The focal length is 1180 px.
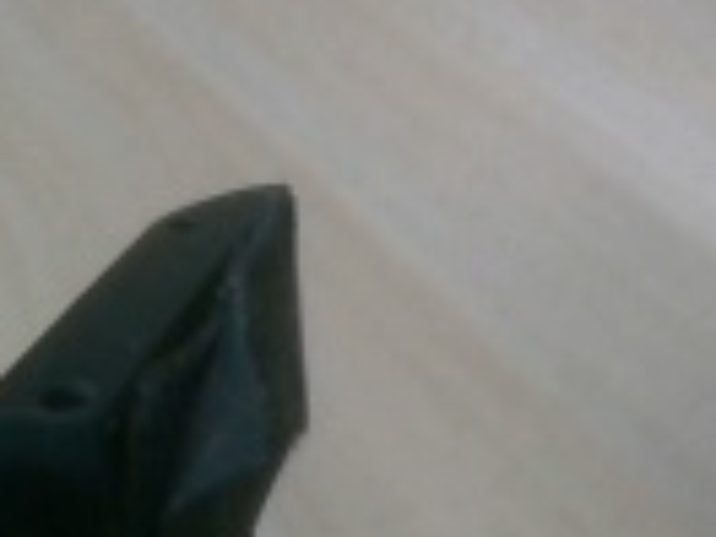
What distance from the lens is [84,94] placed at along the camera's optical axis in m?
0.197

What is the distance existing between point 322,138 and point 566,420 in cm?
5.7

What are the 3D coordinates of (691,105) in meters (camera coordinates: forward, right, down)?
(0.148, 0.043, -0.021)

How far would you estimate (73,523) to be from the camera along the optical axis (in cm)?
7.1

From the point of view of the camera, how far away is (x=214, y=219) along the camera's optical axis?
0.311 ft

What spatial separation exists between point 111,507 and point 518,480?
0.256 feet

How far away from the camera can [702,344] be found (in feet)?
0.448

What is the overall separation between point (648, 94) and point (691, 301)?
0.030 m

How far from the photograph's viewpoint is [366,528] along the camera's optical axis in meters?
0.147

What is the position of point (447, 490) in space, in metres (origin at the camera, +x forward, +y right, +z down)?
(0.145, 0.011, 0.027)

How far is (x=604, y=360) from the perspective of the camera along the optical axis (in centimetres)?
14.1

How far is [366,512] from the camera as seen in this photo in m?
0.148

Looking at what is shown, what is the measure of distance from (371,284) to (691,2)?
0.058m

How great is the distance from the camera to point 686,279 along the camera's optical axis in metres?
0.140

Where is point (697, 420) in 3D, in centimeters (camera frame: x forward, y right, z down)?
(13.4, 3.9, 1.8)

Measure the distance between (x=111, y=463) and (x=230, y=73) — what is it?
12.2cm

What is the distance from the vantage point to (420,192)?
162 millimetres
